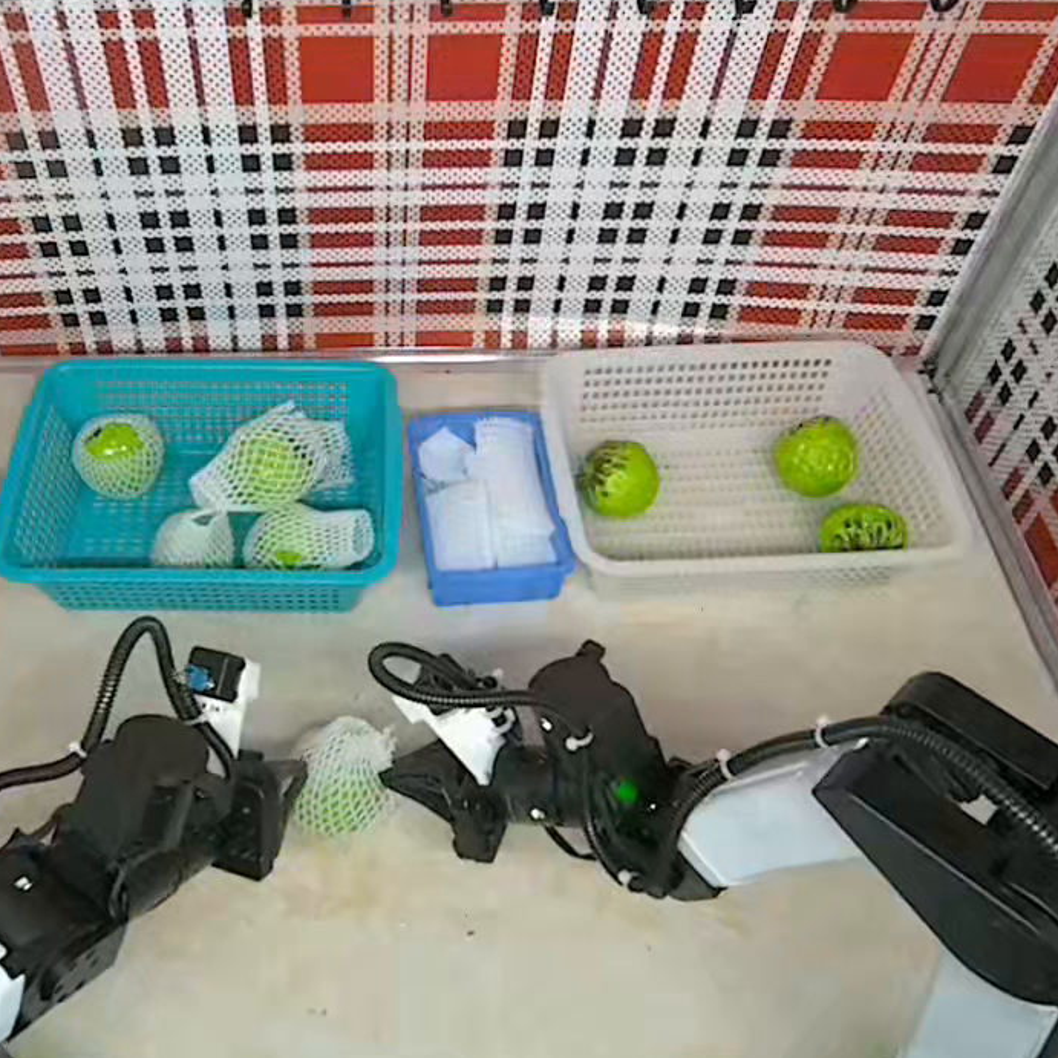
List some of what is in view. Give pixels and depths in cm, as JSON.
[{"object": "teal plastic basket", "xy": [213, 484], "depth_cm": 99.7}]
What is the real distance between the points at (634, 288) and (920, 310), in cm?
31.2
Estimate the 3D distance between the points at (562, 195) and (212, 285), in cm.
38.4
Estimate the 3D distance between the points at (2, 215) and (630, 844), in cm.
84.3
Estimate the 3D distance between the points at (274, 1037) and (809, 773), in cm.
45.5
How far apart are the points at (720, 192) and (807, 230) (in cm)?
10.7
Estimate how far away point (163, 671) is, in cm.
71.2
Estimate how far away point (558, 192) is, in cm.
112.4
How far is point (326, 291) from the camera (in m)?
1.236
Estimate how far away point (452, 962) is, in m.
0.838
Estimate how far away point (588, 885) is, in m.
0.874
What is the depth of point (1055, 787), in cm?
51.0
